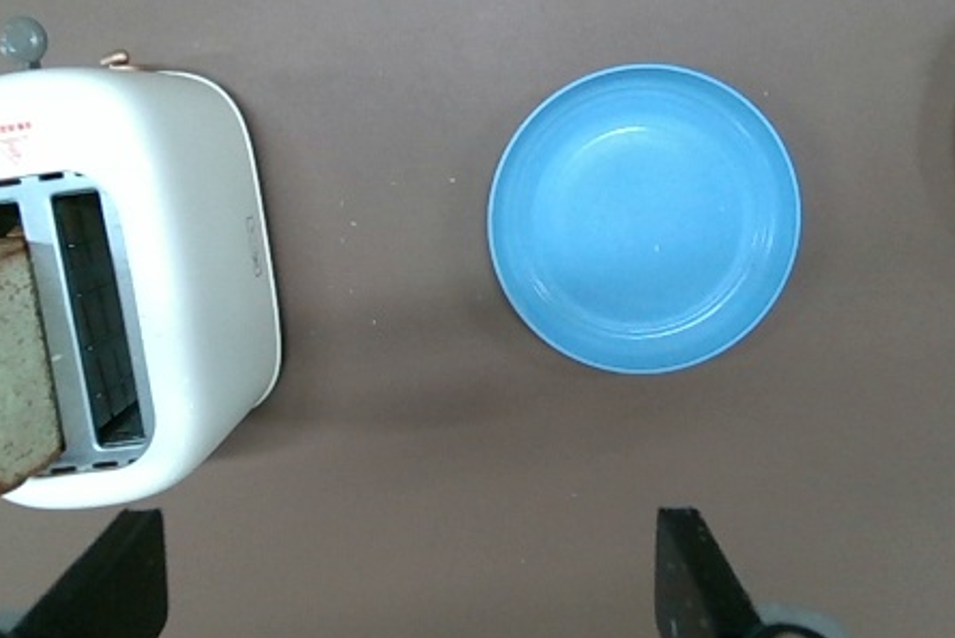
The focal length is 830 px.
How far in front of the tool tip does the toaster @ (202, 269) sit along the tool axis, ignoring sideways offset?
Around 27.0 centimeters to go.

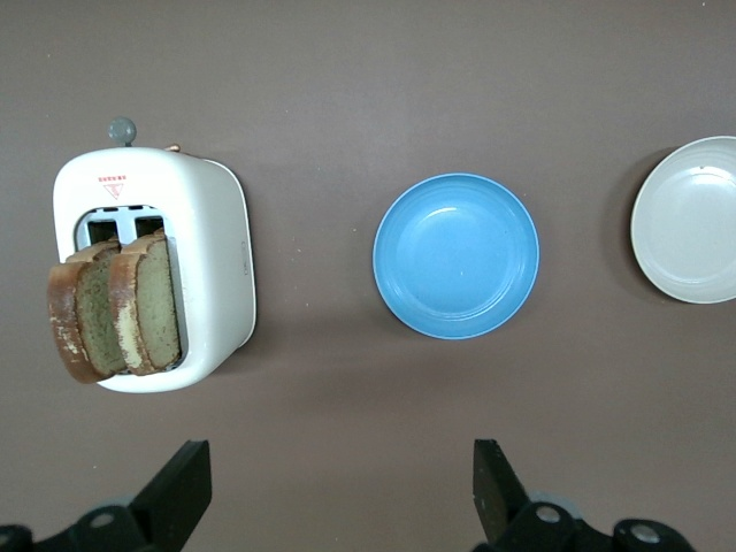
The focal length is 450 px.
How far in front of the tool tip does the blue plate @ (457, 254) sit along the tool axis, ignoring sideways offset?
Around 39.0 centimeters to go.

